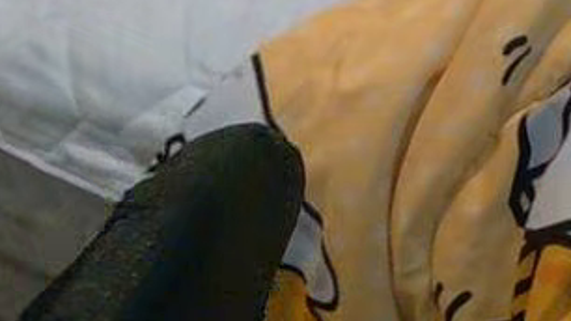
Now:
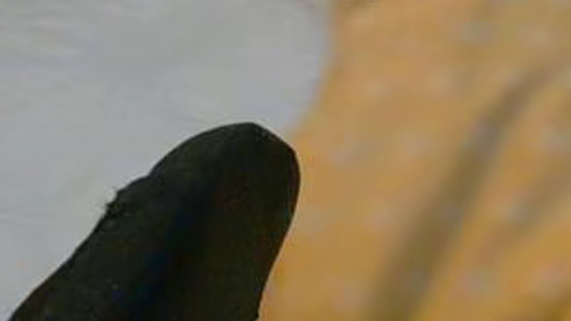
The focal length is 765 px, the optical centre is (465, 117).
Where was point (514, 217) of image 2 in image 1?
out of view
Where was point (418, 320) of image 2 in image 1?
out of view
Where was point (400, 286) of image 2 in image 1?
out of view
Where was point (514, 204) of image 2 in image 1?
out of view
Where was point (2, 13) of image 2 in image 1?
out of view
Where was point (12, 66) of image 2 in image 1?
out of view
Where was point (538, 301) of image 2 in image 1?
out of view
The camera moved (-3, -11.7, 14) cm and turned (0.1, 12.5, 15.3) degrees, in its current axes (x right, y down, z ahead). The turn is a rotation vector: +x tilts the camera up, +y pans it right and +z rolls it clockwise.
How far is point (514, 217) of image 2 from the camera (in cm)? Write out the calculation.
Match in image 1: out of view, so can't triangulate
Depth by eye ≈ 25.4 cm
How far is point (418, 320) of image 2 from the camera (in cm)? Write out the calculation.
Match in image 1: out of view, so can't triangulate
Depth by eye ≈ 25.0 cm
